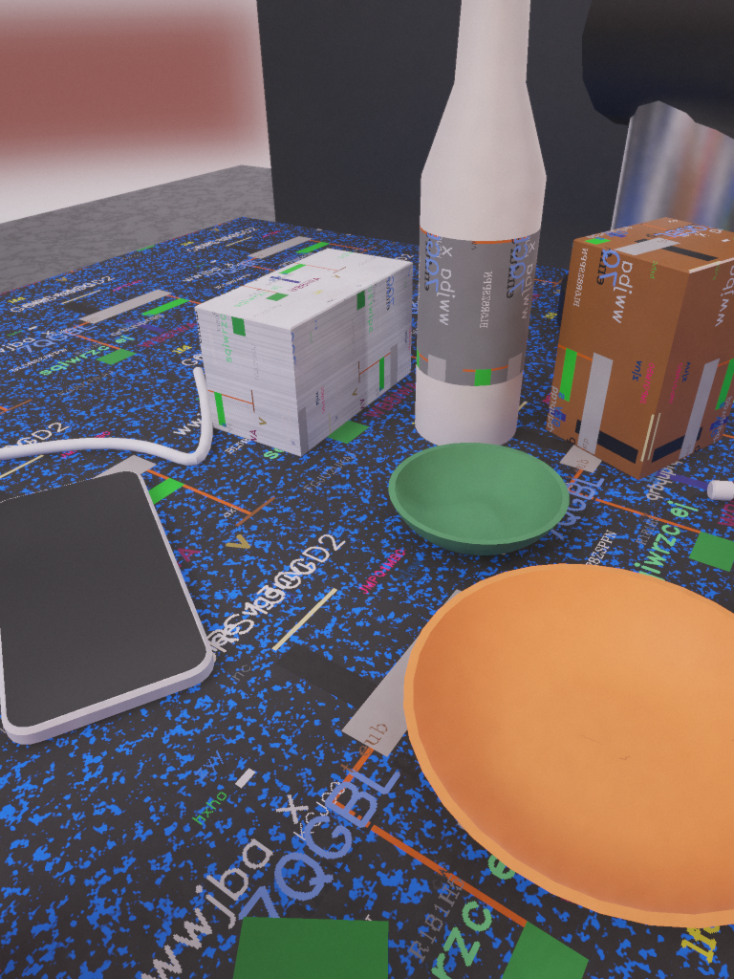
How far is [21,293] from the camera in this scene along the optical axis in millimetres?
628

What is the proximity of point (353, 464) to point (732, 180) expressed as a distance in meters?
0.302

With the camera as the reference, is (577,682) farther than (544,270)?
No

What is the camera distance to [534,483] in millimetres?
341

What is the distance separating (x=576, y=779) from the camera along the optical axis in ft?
0.727

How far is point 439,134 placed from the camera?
0.325m

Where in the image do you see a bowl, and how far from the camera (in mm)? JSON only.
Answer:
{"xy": [587, 736], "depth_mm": 234}

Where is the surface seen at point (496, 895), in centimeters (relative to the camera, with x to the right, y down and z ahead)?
(3.6, 11.4, 19.7)

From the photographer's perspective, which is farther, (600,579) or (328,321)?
(328,321)

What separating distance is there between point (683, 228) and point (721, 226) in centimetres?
12.1

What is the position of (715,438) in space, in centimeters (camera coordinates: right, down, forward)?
(19.6, -2.9, 39.3)

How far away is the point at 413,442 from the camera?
402 mm

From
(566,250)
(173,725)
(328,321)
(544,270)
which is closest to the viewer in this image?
(173,725)

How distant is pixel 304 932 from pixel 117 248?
420.5 centimetres

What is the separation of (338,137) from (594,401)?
0.582 meters

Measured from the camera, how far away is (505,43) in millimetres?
297

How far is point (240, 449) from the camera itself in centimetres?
39.8

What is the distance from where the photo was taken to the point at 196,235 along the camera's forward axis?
77.8cm
